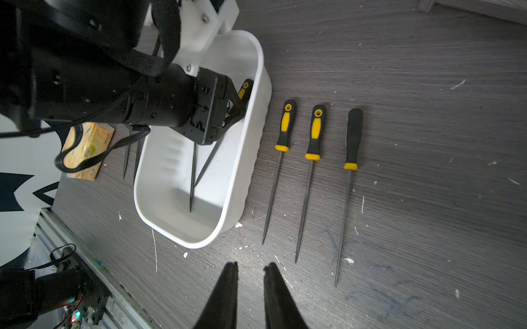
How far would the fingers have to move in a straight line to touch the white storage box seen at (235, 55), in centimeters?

24.7 cm

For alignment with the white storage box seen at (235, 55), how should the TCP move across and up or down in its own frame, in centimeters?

left: 2.8 cm and up: 10.1 cm

